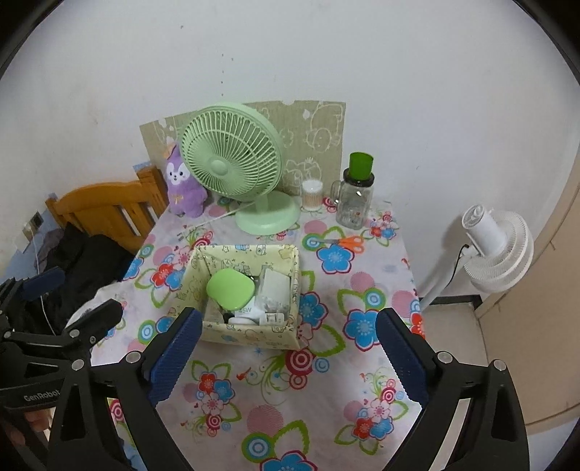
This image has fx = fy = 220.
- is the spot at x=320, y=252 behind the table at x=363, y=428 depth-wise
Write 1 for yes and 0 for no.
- 1
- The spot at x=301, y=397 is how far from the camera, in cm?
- approx. 30.6 cm
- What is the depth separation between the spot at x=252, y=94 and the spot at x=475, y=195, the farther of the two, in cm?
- approx. 11.2 cm
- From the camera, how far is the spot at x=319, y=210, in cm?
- approx. 61.5 cm
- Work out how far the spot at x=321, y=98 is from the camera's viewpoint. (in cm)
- approx. 45.2 cm
